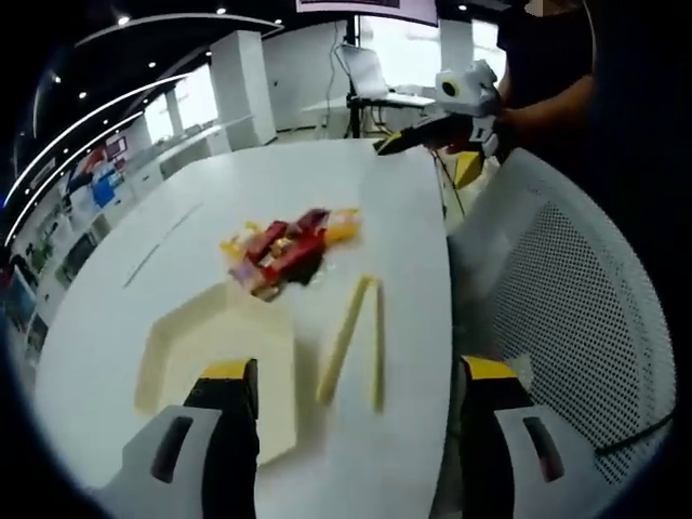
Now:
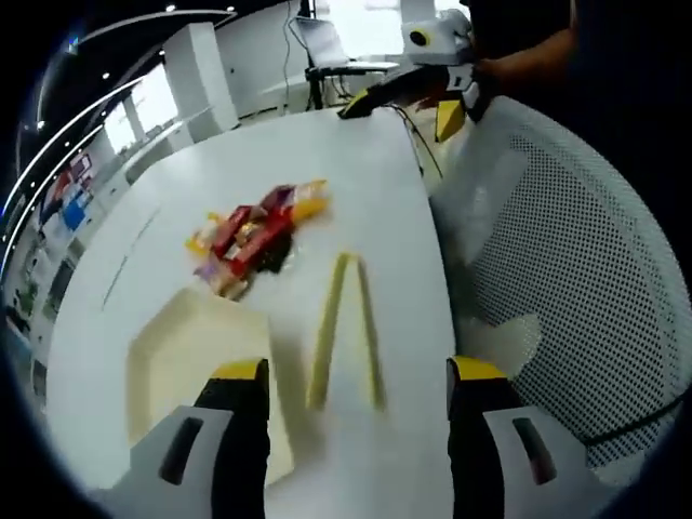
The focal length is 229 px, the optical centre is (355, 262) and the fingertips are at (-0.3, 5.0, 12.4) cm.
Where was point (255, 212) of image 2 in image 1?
[291, 229]
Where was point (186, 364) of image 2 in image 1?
[209, 350]
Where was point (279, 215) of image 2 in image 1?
[313, 235]
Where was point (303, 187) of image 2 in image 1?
[337, 213]
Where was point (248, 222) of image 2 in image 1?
[283, 236]
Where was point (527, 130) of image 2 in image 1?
[539, 183]
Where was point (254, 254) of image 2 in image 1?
[287, 266]
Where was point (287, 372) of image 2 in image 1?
[303, 370]
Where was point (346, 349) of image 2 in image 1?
[357, 358]
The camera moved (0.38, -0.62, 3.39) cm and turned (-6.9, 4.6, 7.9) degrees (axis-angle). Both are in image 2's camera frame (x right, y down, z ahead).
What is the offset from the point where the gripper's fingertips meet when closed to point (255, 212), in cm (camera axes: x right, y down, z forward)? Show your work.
Match in image 1: (291, 229)
Lens distortion: small
With the camera's turn undone = (291, 229) rotated by (6.9, -4.6, -7.9) degrees = (263, 210)
Shift in x = 263 − 255 = 8 px, too small to triangulate
Estimated depth ≈ 27.1 cm
Right of the camera ≈ -12.9 cm
Down from the camera ≈ -6.5 cm
From the fingertips = (right, down, depth) − fingertips = (-12.9, -6.5, 27.1) − (-0.3, 5.0, 12.4) = (-12.6, -11.5, 14.7) cm
Between the fingers? no
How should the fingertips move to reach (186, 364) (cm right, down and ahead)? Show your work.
Match in image 1: (209, 350)
Lens distortion: too large to triangulate
Estimated depth ≈ 16.3 cm
Right of the camera ≈ -16.7 cm
Down from the camera ≈ 10.1 cm
From the fingertips = (right, down, depth) − fingertips = (-16.7, 10.1, 16.3) − (-0.3, 5.0, 12.4) = (-16.4, 5.1, 3.9) cm
Between the fingers? no
